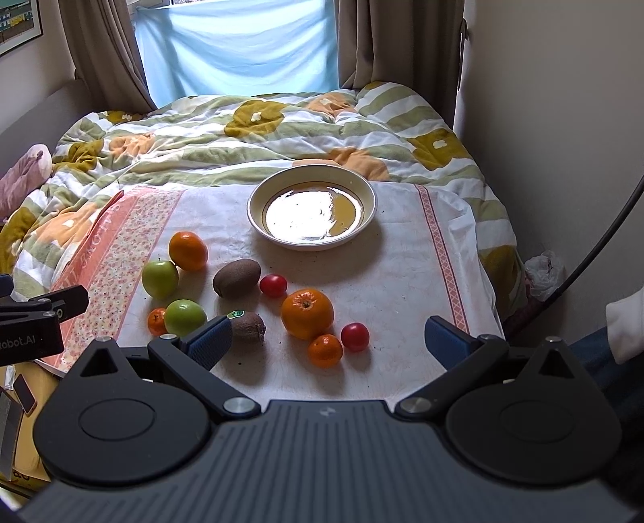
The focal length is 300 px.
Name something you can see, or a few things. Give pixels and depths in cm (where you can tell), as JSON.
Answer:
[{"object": "wall", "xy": [564, 141], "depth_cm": 62.8}, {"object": "empty cream plate", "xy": [258, 197], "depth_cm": 48.0}, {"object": "white cloth", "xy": [403, 282], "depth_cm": 39.2}, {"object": "black cable", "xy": [604, 237]}]

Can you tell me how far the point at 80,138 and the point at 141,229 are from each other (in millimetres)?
1153

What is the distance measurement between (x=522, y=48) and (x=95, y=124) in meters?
1.902

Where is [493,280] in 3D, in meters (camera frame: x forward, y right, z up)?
(0.635, 0.399, -0.079)

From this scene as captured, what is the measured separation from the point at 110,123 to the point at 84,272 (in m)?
1.246

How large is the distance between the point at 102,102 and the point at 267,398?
1.924 m

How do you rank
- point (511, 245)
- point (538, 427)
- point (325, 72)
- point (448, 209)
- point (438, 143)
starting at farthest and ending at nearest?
point (325, 72), point (438, 143), point (511, 245), point (448, 209), point (538, 427)

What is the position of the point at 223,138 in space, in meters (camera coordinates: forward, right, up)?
(1.058, -0.394, 0.418)

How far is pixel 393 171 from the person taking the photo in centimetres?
85.7

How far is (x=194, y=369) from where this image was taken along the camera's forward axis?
0.070 meters

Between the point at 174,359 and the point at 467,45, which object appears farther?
the point at 467,45

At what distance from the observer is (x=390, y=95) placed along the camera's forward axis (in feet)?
3.684

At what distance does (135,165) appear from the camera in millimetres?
956

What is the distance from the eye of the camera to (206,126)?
111.3cm

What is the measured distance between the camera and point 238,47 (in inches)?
52.57

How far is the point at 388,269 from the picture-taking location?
407 mm

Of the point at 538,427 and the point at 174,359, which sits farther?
the point at 174,359

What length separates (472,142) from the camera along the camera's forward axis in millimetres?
1230
